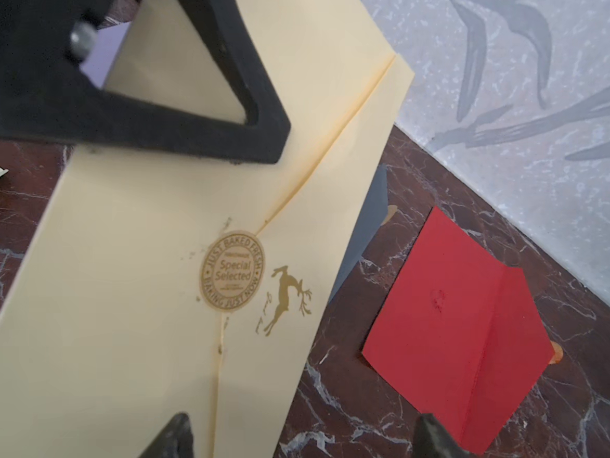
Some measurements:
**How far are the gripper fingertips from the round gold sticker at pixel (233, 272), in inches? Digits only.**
1.9

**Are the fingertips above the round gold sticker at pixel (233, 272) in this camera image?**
no

